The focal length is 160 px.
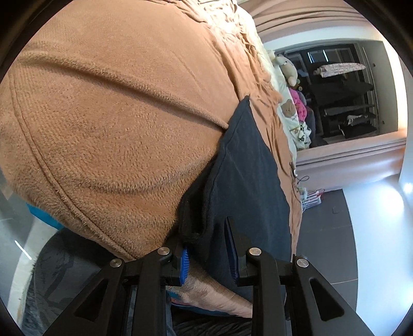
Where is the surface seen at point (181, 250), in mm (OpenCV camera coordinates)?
(-15, 41, 83)

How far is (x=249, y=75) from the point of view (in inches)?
20.57

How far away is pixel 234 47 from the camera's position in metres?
0.449

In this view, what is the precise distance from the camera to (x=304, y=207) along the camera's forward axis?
1.839 m

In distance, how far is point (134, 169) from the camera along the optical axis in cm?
8.5

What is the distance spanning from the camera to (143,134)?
0.094 m

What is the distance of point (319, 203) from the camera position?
1.791m

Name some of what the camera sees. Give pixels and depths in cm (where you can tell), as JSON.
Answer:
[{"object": "brown fleece blanket", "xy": [116, 116], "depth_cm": 7.8}, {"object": "dark navy garment", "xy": [247, 180]}]

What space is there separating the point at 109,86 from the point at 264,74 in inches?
37.59

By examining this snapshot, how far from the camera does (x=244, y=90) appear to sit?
1.156ft

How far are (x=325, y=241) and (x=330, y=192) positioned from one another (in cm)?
80.8

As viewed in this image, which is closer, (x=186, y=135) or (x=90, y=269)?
(x=90, y=269)

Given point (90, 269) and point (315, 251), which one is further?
point (315, 251)

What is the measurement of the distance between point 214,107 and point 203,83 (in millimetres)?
35

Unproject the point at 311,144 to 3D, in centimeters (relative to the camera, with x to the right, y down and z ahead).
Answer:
(139.9, -46.2, 178.5)

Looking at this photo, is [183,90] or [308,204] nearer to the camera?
[183,90]

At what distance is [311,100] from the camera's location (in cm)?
173.4

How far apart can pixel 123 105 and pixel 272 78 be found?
1103 mm
